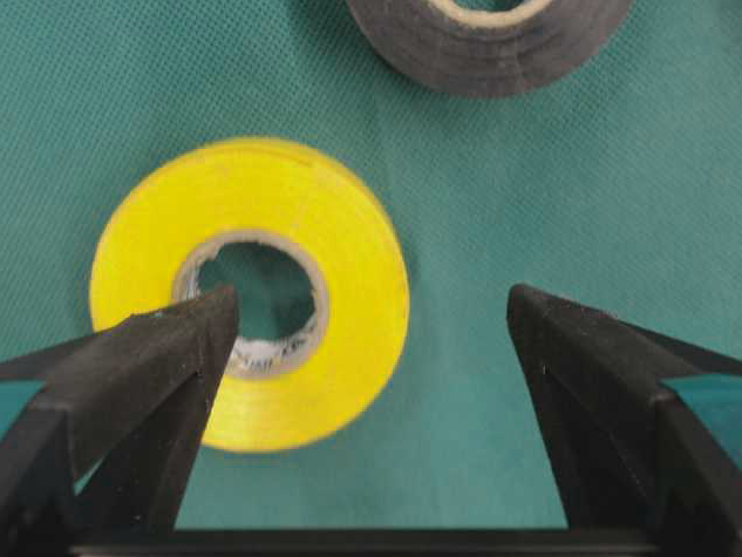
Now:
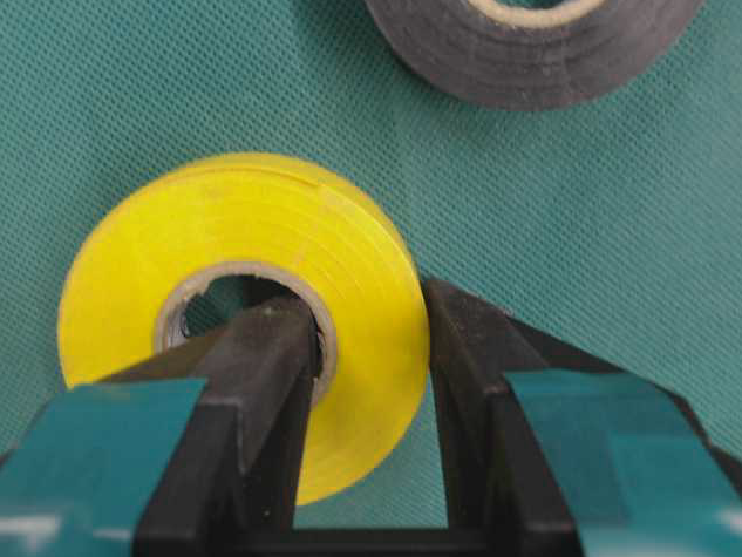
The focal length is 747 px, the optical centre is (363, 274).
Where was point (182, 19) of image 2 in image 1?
[194, 22]
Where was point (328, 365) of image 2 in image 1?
[322, 318]
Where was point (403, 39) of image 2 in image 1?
[381, 37]
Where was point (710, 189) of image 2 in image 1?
[651, 166]
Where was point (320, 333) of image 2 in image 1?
[313, 290]
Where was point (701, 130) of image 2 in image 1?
[641, 115]
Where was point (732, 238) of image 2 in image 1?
[671, 210]
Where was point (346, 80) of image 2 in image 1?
[335, 74]
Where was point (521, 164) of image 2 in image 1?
[486, 146]
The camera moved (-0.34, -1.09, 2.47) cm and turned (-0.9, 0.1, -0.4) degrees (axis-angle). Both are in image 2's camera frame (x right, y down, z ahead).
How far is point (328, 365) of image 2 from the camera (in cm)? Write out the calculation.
In image 1: (322, 318)
Lens distortion: small
Corrected for the turn = (322, 318) rotated by (0.9, -0.1, 0.4) degrees = (320, 306)
Shift in y = 306 - 365 = -59 px
Pixels from centre = 306 - 274 = 32 px
Depth = (focal length × move down - pixels from centre × move ahead) / shift = (747 × (-1.09) - 32 × 2.47) / (-59) = (-814.23 - 79.04) / (-59) = -893.27 / (-59) = 15.1 cm
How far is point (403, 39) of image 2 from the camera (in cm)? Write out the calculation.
In image 1: (381, 37)
Lens distortion: small
Corrected for the turn = (381, 37) rotated by (0.9, -0.1, 0.4) degrees = (381, 24)
Shift in x = 381 - 403 = -22 px
Pixels from centre = 381 - 363 = 18 px
Depth = (focal length × move right - pixels from centre × move ahead) / shift = (747 × (-0.34) - 18 × 2.47) / (-22) = (-253.98 - 44.46) / (-22) = -298.44 / (-22) = 13.6 cm
